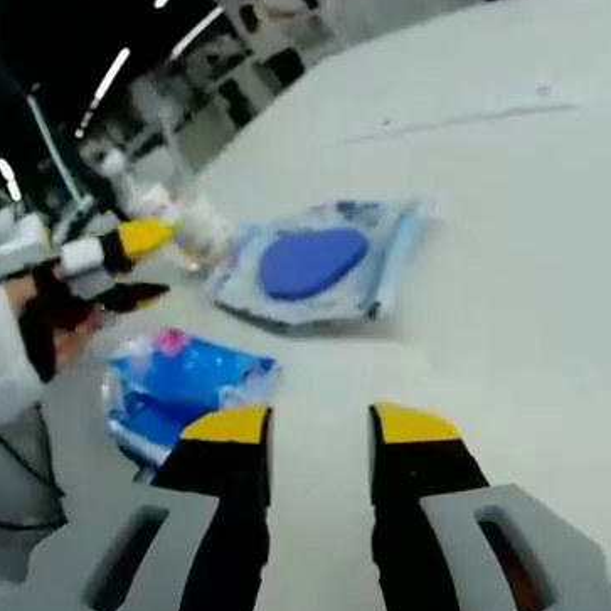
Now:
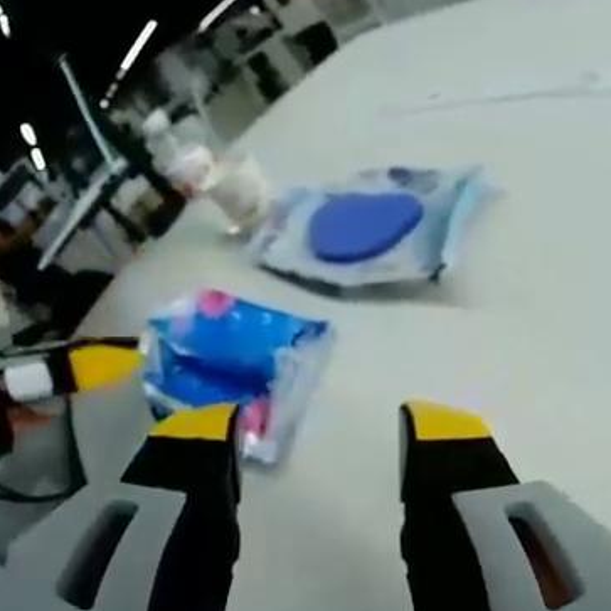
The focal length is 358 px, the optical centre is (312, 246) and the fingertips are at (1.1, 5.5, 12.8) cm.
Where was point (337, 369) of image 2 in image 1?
[282, 406]
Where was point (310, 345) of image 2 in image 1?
[258, 383]
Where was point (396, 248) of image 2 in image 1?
[339, 284]
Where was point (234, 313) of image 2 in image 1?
[192, 352]
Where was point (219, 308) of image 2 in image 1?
[176, 347]
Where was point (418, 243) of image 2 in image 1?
[360, 279]
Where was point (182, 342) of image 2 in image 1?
[142, 381]
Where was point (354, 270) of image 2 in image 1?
[300, 307]
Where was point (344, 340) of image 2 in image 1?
[289, 378]
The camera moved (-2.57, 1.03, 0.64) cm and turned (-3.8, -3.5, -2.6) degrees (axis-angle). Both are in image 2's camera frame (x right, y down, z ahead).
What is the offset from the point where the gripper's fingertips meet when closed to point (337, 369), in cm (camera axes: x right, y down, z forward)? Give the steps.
In image 1: (282, 406)
Lens distortion: too large to triangulate
Estimated depth: about 21.5 cm
Right of the camera: about 1.6 cm
Down from the camera: about 7.8 cm
Offset = (right, down, depth) - fingertips = (1.6, 7.8, 21.5) - (1.1, 5.5, 12.8) = (0.5, 2.3, 8.7) cm
Between the fingers? no
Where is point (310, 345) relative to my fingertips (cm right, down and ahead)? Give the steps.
In image 1: (258, 383)
Lens distortion: too large to triangulate
Estimated depth: about 22.3 cm
Right of the camera: about -0.1 cm
Down from the camera: about 6.4 cm
Offset = (right, down, depth) - fingertips = (-0.1, 6.4, 22.3) - (1.1, 5.5, 12.8) = (-1.2, 0.9, 9.5) cm
Between the fingers? no
